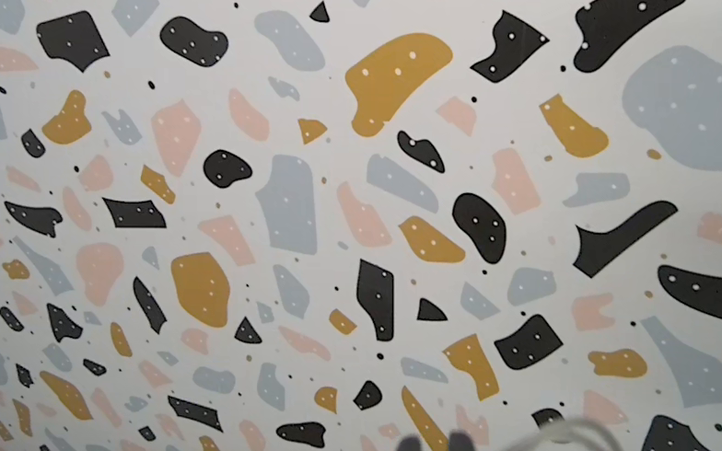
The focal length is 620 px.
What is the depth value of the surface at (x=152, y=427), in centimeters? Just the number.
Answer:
62.3
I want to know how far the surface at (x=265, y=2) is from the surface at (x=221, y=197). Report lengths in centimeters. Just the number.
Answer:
14.0
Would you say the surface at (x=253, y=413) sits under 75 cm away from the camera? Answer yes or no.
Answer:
Yes
